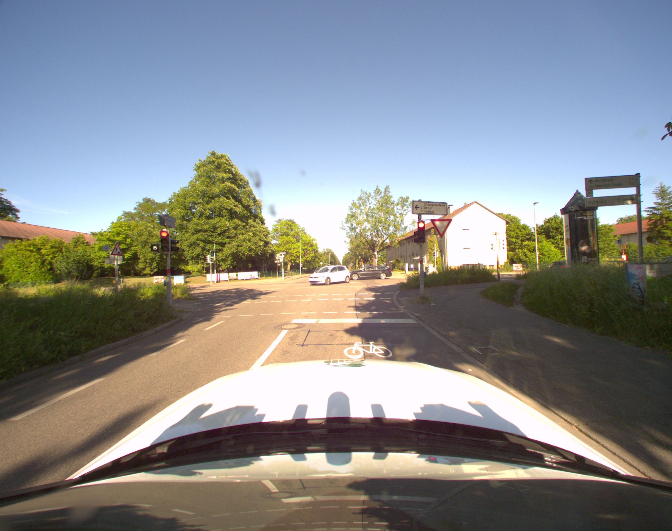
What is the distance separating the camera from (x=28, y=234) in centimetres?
3938

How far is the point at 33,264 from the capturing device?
29957 millimetres

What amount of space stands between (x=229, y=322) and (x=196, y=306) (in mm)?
4904

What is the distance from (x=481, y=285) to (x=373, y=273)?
1453cm

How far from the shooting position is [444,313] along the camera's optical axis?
24.3 feet

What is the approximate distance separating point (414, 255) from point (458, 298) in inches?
1642

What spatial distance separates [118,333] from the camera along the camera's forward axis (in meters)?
5.58

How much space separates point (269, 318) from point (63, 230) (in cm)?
6523

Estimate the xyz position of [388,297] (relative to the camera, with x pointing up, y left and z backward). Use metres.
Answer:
(-1.52, -2.20, -11.59)

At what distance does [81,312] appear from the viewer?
5569 millimetres

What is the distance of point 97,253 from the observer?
30.7m

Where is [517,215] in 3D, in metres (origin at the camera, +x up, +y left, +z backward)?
(14.96, -55.05, -78.26)

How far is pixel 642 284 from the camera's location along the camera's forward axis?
491 cm

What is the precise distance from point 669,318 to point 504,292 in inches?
196

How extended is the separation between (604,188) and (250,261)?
32.1 metres

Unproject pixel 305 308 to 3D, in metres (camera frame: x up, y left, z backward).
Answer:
(-1.57, 1.25, -9.01)

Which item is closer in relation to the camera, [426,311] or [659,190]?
[426,311]

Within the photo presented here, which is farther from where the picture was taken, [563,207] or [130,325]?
[563,207]

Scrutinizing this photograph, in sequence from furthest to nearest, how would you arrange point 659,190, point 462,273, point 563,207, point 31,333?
point 659,190
point 563,207
point 462,273
point 31,333

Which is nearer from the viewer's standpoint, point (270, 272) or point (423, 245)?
point (270, 272)

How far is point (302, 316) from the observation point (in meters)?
7.56

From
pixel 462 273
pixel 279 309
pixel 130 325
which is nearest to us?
pixel 130 325

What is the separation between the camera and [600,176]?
5.20 meters
